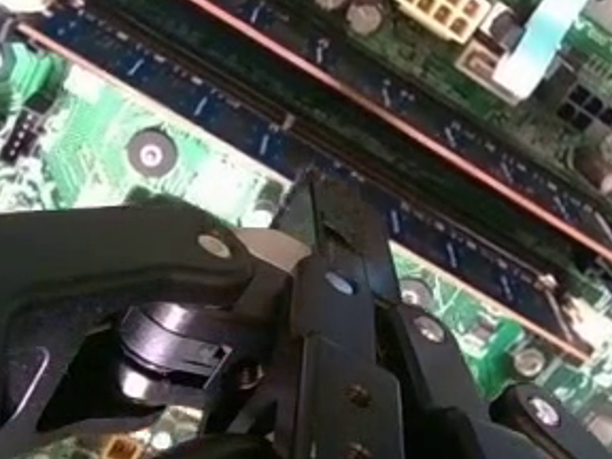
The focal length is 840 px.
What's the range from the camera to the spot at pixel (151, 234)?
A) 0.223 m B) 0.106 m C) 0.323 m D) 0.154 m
B) 0.106 m
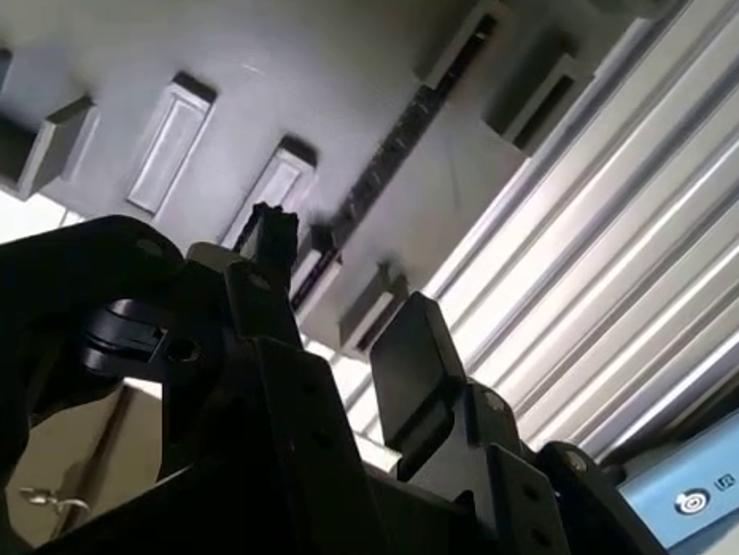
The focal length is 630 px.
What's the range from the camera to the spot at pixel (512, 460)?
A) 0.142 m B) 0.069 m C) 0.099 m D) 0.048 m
C) 0.099 m
